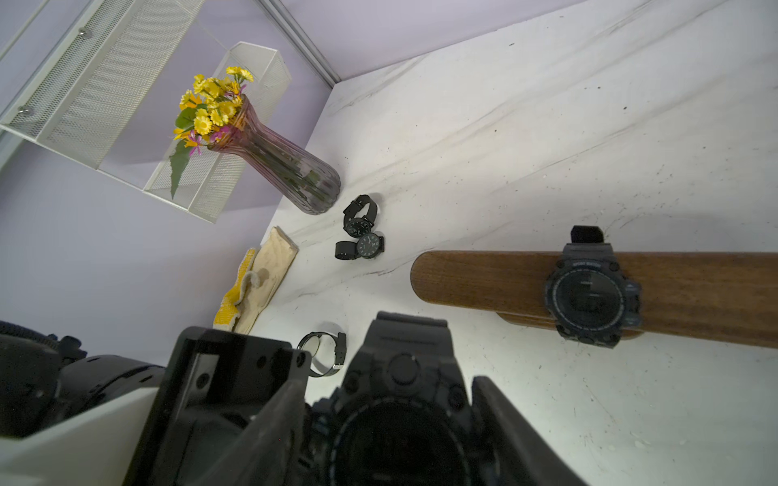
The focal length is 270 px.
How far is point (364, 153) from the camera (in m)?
0.553
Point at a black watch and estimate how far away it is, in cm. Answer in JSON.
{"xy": [366, 248], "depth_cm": 43.0}
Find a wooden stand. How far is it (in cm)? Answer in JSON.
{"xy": [706, 311], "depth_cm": 16.1}
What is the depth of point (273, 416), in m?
0.075
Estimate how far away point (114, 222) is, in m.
0.487
